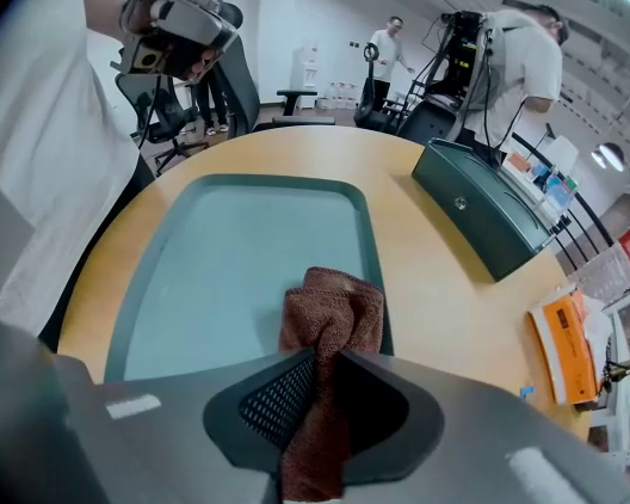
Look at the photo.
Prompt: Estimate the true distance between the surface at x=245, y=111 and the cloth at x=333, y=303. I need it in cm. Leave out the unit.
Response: 83.4

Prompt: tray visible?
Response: Yes

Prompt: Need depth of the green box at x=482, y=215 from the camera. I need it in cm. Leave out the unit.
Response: 20.0

